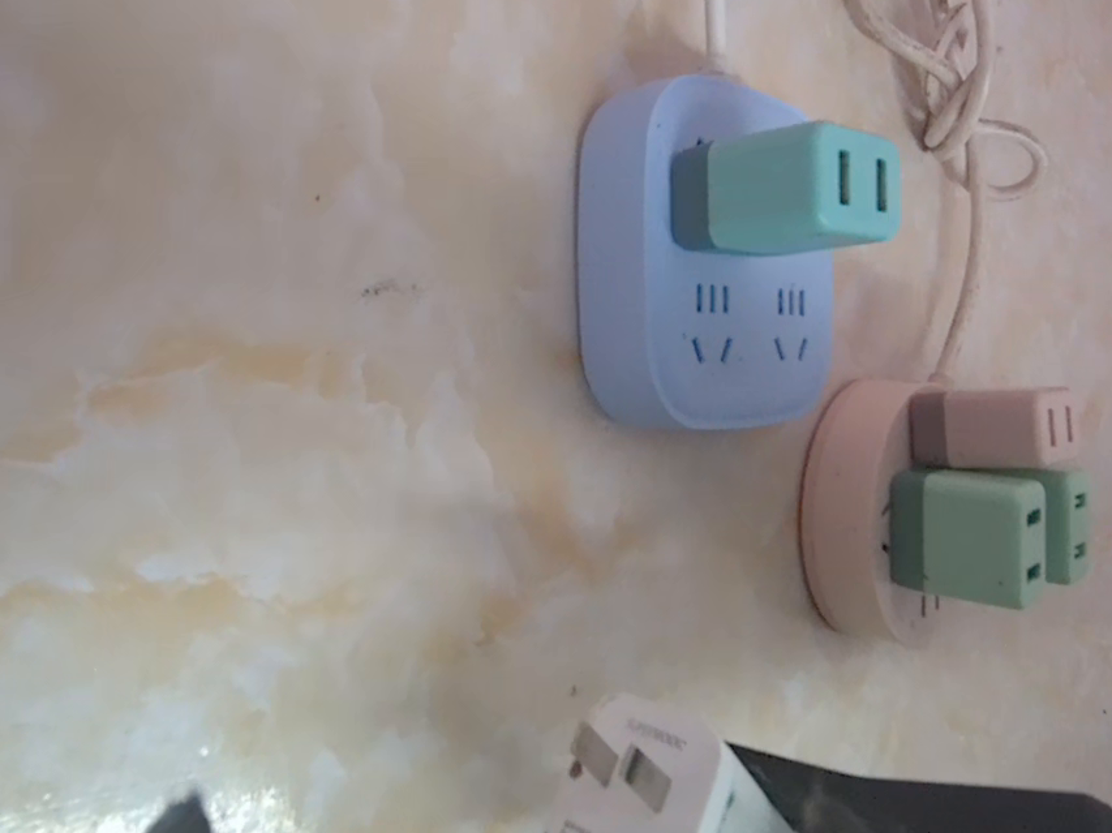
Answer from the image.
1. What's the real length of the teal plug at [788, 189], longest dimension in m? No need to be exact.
That's around 0.06 m.
